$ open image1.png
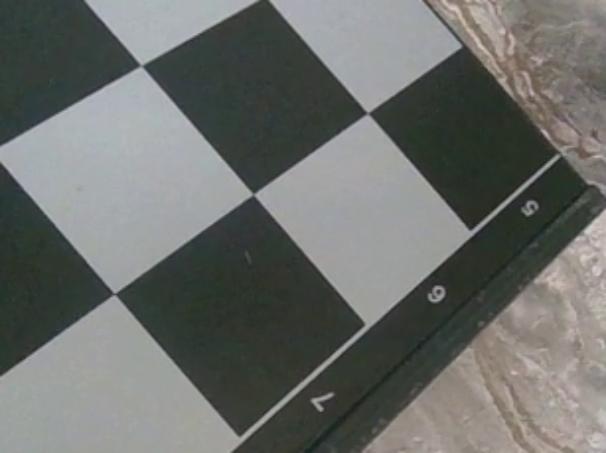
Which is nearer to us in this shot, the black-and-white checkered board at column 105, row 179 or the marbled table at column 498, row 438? The black-and-white checkered board.
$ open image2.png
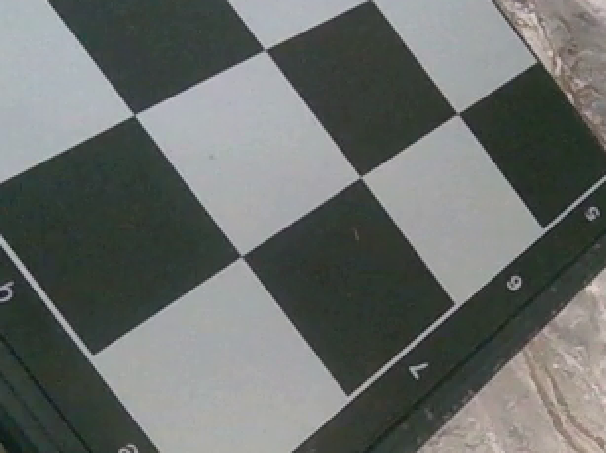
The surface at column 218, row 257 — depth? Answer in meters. 0.173 meters.
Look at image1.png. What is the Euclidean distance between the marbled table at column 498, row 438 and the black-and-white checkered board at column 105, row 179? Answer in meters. 0.131 meters.
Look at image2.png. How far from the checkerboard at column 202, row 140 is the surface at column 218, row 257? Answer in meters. 0.028 meters.
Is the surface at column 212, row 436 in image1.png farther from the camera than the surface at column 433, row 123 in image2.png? No.
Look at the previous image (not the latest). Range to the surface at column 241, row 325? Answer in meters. 0.168 meters.
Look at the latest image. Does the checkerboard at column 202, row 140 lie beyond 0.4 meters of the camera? No.
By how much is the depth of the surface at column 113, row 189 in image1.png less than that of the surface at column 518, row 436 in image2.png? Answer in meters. 0.059 meters.
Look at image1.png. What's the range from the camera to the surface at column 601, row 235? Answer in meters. 0.259 meters.
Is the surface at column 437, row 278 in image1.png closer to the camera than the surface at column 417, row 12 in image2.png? Yes.
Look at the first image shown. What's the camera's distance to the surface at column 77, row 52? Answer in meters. 0.183 meters.
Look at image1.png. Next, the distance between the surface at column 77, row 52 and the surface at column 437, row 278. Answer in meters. 0.098 meters.
